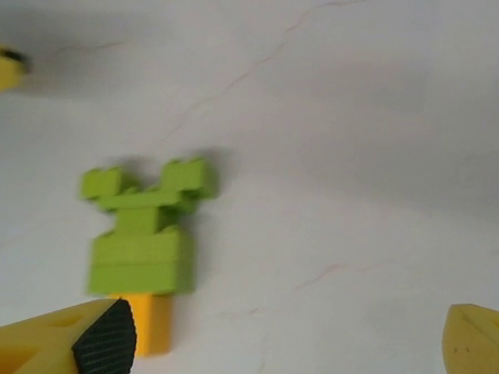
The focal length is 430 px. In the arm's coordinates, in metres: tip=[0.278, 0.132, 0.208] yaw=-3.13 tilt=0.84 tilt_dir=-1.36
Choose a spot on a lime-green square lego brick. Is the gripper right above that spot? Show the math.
Lime-green square lego brick: pixel (193, 177)
Going straight down, the gripper lands at: (351, 323)
Gap right in the image ≈ -0.098 m
Gap up in the image ≈ 0.093 m
Image right, in the arm's axes = (cos(yaw), sin(yaw)) = (cos(-3.13), sin(-3.13)) = (-1.000, -0.012)
Image up, in the arm's axes = (-sin(yaw), cos(yaw)) = (0.012, -1.000)
Move = gap right × image right + gap up × image up = -0.098 × (-1.000, -0.012) + 0.093 × (0.012, -1.000) = (0.099, -0.092) m
New position = tip + move = (0.278, 0.132) + (0.099, -0.092) = (0.377, 0.040) m
Distance to move = √(0.099² + (-0.092)²) = 0.135 m
Lined up (within 0.02 m)? 0.135 ≥ 0.02, so no
